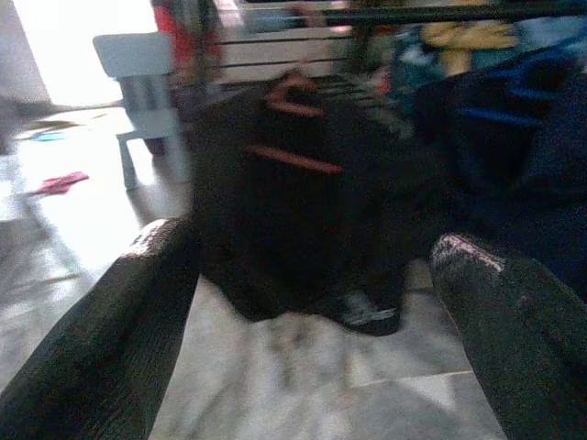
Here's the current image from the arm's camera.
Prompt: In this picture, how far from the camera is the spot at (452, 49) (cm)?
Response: The spot at (452, 49) lies at roughly 96.9 cm from the camera.

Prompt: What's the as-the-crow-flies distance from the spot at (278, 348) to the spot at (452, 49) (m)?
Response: Going straight from the spot at (278, 348) to the spot at (452, 49) covers 0.909 m.

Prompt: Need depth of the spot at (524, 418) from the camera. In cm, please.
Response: From the viewpoint of this photo, the spot at (524, 418) is 6.6 cm away.

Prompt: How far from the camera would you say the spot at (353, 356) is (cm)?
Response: From where the picture was taken, the spot at (353, 356) is about 96.6 cm away.

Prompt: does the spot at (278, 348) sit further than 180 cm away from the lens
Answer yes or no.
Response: No

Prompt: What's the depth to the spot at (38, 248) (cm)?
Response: The spot at (38, 248) sits 75.7 cm from the camera.

